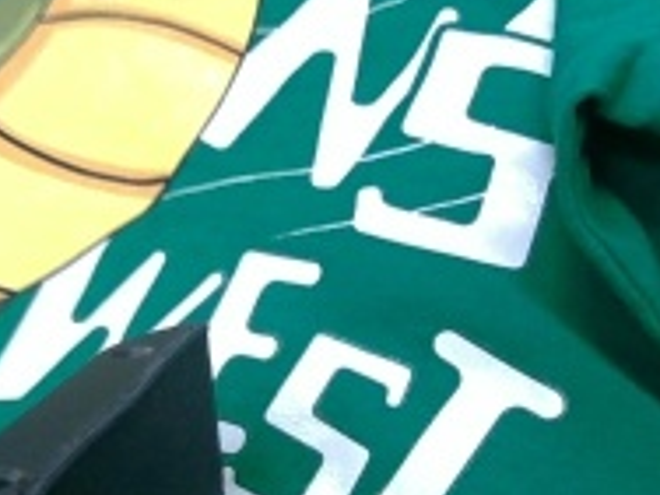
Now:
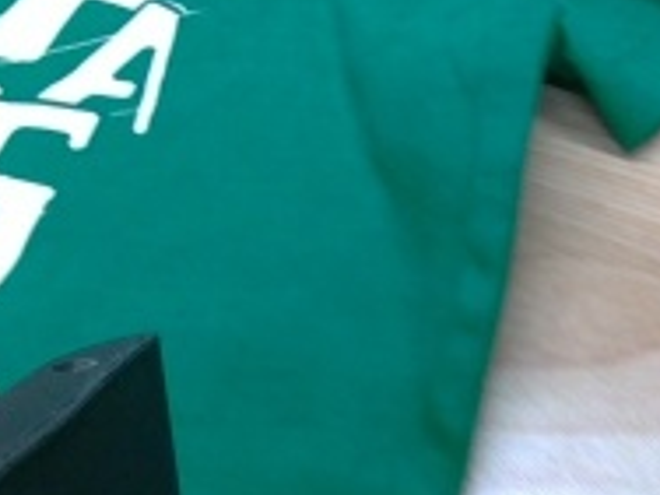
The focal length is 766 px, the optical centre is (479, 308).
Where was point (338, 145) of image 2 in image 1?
out of view
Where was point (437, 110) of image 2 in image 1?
out of view
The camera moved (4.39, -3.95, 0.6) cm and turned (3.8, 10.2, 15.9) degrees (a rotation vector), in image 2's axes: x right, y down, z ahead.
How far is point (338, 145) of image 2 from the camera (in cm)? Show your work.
Same point in image 1: out of view, so can't triangulate
Estimated depth ≈ 15.8 cm
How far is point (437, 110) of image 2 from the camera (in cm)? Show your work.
Same point in image 1: out of view, so can't triangulate
Estimated depth ≈ 16.3 cm
